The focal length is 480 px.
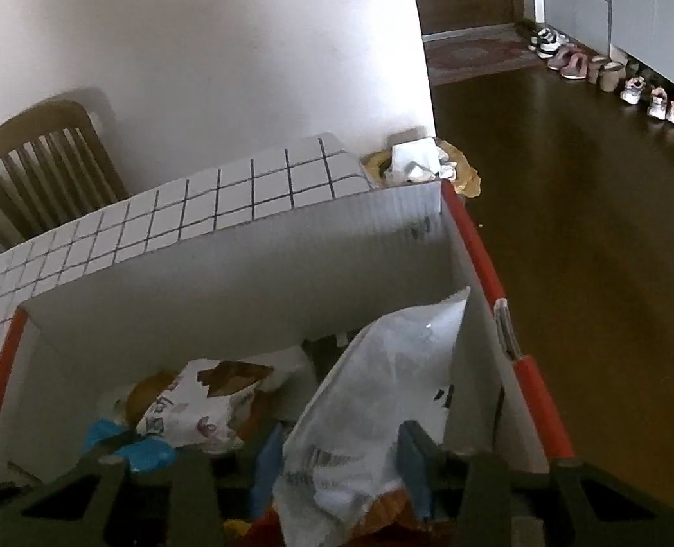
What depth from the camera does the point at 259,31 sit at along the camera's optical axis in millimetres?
1014

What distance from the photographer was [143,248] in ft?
1.518

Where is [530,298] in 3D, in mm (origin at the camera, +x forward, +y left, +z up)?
(1245, -533, -62)

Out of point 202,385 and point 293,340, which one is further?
point 293,340

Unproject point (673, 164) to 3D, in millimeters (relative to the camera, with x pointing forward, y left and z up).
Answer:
(1501, -1306, 464)

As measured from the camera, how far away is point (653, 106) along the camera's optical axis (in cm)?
169.0

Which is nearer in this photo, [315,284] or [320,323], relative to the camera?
[315,284]

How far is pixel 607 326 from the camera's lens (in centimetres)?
111.8

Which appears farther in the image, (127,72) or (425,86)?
(425,86)

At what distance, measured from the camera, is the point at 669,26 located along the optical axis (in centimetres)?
143.2

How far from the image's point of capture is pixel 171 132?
1.148 metres

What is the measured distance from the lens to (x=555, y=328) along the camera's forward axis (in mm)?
1159

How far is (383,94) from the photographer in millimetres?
1185

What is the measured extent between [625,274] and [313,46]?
1.054 metres

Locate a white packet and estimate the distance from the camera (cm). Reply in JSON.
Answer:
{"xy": [371, 396], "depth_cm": 13.6}

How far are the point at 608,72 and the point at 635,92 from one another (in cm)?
17.3

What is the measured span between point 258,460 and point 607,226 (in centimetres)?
155.4

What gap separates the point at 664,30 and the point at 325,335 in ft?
6.915
